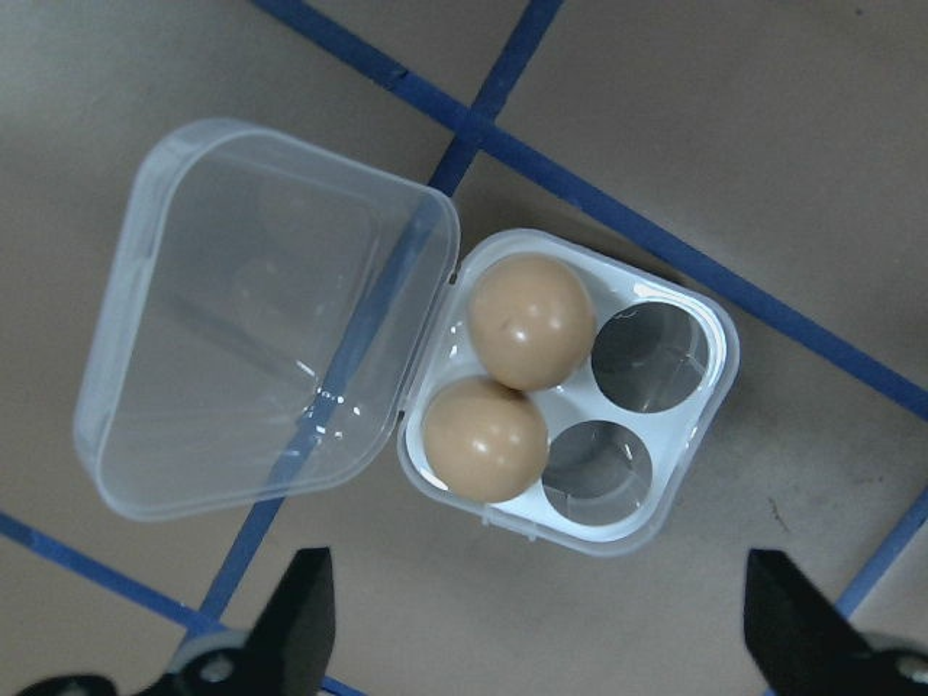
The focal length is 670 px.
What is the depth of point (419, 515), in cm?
28.1
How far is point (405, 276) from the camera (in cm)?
25.6
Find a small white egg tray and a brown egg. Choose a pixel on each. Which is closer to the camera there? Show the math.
Small white egg tray: at (672, 434), depth ≈ 24.1 cm
Brown egg: at (485, 434), depth ≈ 21.3 cm
Depths: 21.3 < 24.1
Closer: brown egg
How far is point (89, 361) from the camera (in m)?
0.261
